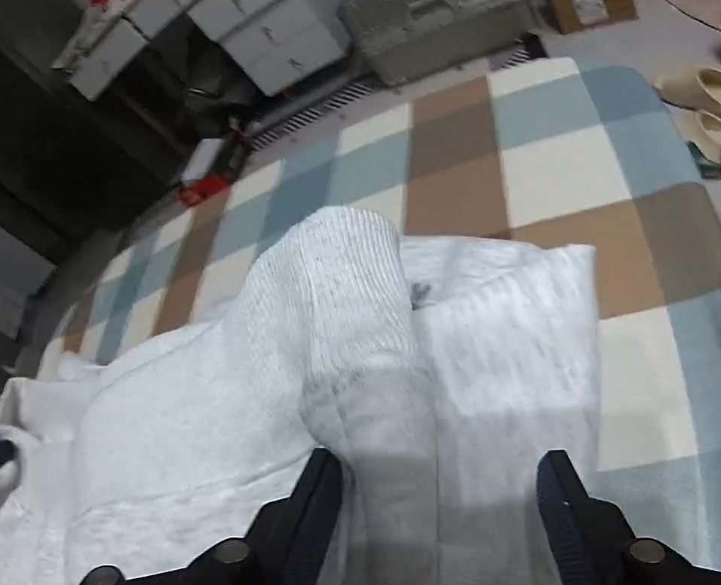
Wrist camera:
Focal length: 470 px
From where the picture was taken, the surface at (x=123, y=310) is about 44 cm away.
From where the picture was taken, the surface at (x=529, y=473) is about 12 cm away.
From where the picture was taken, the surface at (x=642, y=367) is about 15 cm away.
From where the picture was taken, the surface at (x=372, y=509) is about 11 cm away.
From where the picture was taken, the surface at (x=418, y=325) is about 15 cm away.
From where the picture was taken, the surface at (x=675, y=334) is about 15 cm away.
